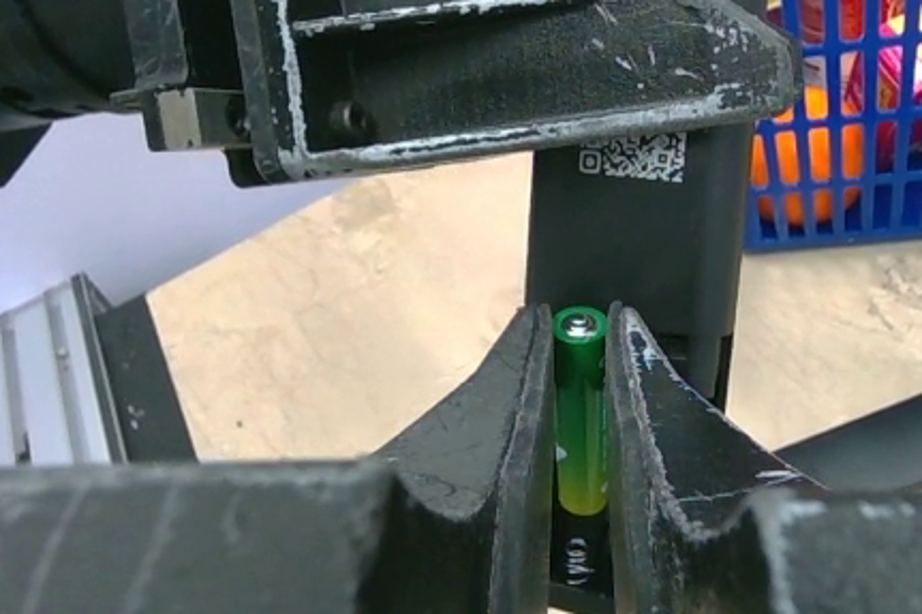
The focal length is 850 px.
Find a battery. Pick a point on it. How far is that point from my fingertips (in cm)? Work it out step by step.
Where the fingertips would meet: pixel (580, 326), depth ≈ 14.9 cm
Battery: pixel (578, 328), depth ≈ 13.7 cm
Forward = object depth − fingertip depth = 13.7 − 14.9 = -1.2 cm
Right of the fingertips ≈ 0.0 cm
Down from the fingertips ≈ -0.1 cm
Straight-line distance = √(forward² + right² + down²) = √((-1.2)² + 0.0² + (-0.1)²) = 1.2 cm
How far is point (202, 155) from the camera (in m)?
0.56
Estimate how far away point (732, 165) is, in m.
0.14
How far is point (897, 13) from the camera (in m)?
0.38
